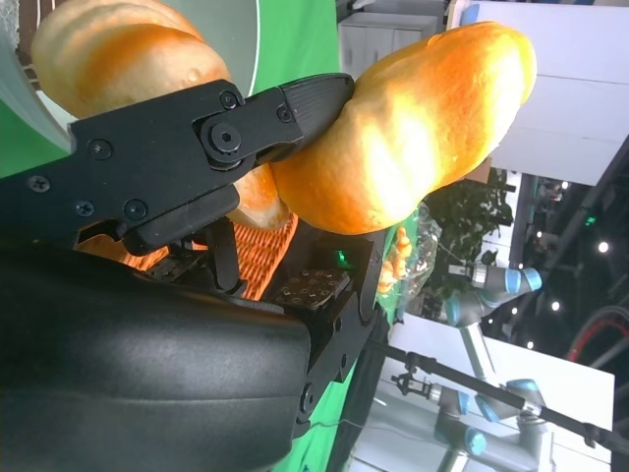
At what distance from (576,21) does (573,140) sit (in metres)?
0.761

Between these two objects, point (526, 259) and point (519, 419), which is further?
point (526, 259)

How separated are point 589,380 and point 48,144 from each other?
2.192 metres

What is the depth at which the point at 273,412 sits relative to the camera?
0.070m

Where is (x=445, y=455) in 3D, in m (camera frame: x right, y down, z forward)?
(0.420, 0.737, 1.264)

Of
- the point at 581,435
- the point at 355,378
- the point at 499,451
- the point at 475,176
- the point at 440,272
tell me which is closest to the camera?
the point at 581,435

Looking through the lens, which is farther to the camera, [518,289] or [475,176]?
[475,176]

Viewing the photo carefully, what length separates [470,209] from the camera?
4942mm

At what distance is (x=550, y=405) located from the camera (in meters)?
1.729

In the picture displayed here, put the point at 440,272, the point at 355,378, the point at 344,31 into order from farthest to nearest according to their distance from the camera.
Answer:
1. the point at 344,31
2. the point at 440,272
3. the point at 355,378

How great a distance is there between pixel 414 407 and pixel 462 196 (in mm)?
3935

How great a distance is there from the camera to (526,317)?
5.477m

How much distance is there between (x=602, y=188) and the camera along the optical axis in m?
5.140

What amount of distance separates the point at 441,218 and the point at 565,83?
2894 millimetres

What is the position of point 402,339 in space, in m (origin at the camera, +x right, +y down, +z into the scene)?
(0.427, 0.541, 1.976)

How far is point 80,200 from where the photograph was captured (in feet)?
0.208

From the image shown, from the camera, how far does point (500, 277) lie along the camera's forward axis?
3.957 ft

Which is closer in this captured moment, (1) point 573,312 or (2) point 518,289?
(2) point 518,289

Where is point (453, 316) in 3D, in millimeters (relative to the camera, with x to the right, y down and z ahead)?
(552, 334, 1574)

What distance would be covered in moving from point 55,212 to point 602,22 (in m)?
2.582

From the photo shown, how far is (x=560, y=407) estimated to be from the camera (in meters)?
1.718

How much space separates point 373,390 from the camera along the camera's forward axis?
1355mm

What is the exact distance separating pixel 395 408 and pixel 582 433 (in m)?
0.918
